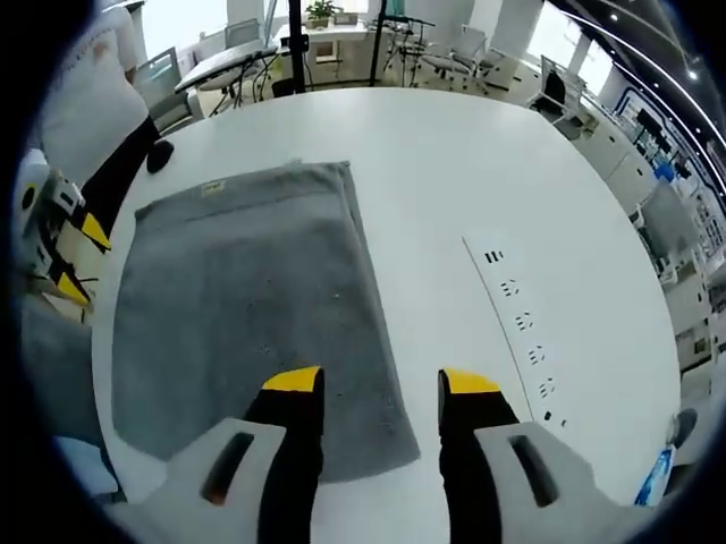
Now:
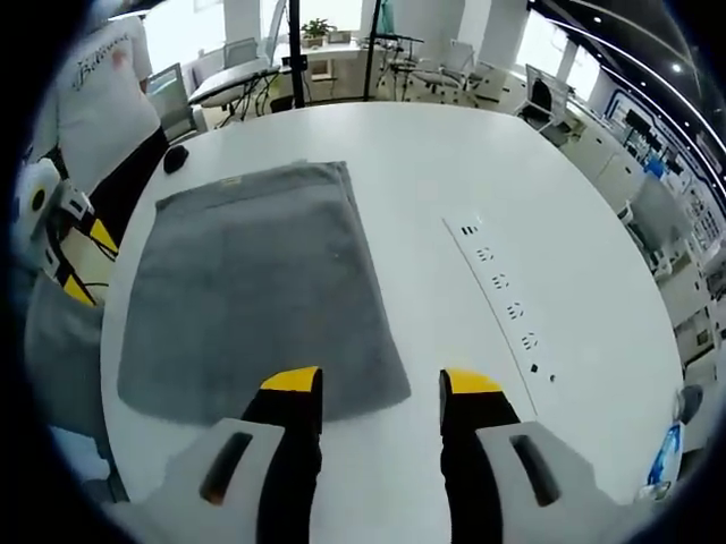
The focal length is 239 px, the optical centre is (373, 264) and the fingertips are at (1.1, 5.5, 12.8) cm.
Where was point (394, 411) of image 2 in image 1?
[400, 470]
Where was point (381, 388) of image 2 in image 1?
[387, 448]
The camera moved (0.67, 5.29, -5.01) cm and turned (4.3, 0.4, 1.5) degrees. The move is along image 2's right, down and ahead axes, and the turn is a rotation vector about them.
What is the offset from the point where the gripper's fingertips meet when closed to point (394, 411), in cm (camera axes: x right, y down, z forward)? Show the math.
Same point in image 1: (400, 470)
Lens distortion: too large to triangulate
Depth by eye ≈ 18.6 cm
Right of the camera ≈ 1.9 cm
Down from the camera ≈ 13.4 cm
From the fingertips = (right, down, depth) − fingertips = (1.9, 13.4, 18.6) − (1.1, 5.5, 12.8) = (0.8, 7.9, 5.8) cm
Between the fingers? no
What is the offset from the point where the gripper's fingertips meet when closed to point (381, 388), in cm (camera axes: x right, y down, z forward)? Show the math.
Same point in image 1: (387, 448)
Lens distortion: too large to triangulate
Depth by eye ≈ 19.7 cm
Right of the camera ≈ 0.8 cm
Down from the camera ≈ 11.3 cm
From the fingertips = (right, down, depth) − fingertips = (0.8, 11.3, 19.7) − (1.1, 5.5, 12.8) = (-0.3, 5.8, 6.9) cm
Between the fingers? no
